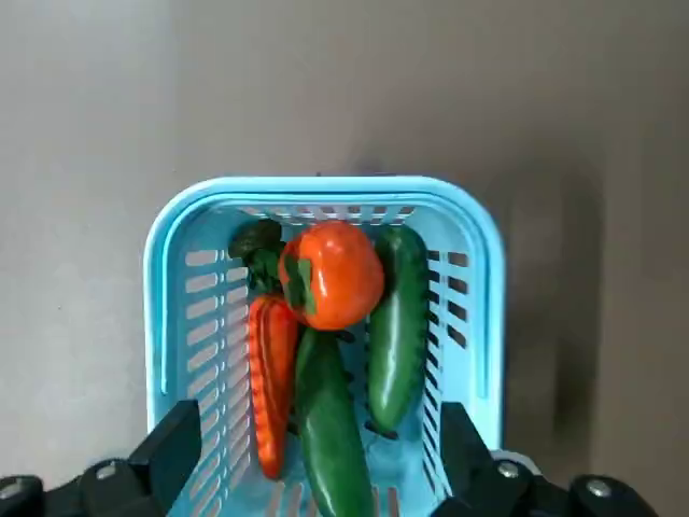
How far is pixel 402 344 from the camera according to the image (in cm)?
33.8

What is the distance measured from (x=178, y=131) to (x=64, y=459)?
0.330 metres

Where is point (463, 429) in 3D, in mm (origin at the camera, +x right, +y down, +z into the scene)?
(33, 48, 118)

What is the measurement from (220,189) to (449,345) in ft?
0.595

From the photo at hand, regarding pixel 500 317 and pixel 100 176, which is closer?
pixel 500 317

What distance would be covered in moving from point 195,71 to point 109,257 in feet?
0.615

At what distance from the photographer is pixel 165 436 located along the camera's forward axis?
0.114 metres

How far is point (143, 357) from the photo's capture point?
0.388 m

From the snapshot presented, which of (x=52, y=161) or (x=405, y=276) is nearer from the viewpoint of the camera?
(x=405, y=276)

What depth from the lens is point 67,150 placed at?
0.378 m

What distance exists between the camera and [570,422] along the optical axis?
380 mm

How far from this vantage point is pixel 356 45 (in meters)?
0.366

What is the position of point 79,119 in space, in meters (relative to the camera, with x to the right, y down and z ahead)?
(-0.243, -0.129, 0.377)

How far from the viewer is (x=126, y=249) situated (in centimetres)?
38.3

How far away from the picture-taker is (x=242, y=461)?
0.351 metres

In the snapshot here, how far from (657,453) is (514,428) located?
13.2cm

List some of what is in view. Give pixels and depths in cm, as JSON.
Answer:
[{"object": "tomato", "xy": [331, 274], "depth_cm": 29.7}, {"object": "basket", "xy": [167, 296], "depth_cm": 23.7}]

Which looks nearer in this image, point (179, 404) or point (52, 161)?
point (179, 404)
